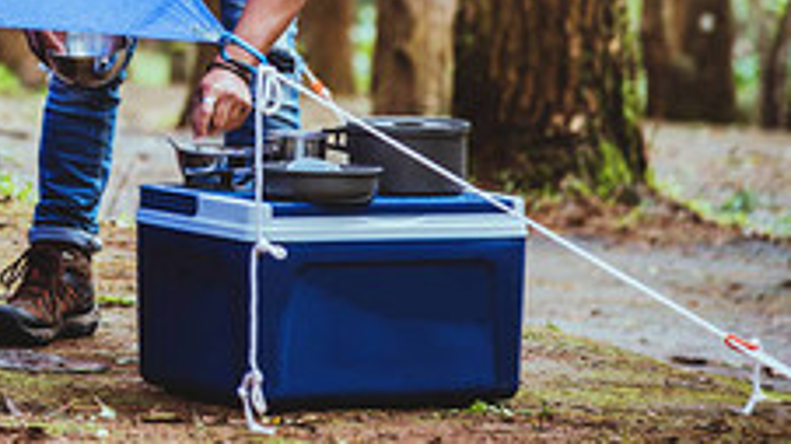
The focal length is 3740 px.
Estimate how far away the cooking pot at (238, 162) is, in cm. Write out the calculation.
Opposite edges: (174, 157), (329, 146)
True size ≈ 30.0 cm
Size in pixels = √((329 - 174)² + (157 - 146)²) = 155 px
Distance = focal length × true size / size in pixels = 3740 × 30.0 / 155 = 723.9 cm
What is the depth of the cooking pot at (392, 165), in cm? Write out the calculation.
Opposite edges: (333, 131), (470, 131)
True size ≈ 26.3 cm
Size in pixels = 470 - 333 = 137 px
Distance = focal length × true size / size in pixels = 3740 × 26.3 / 137 = 718.0 cm
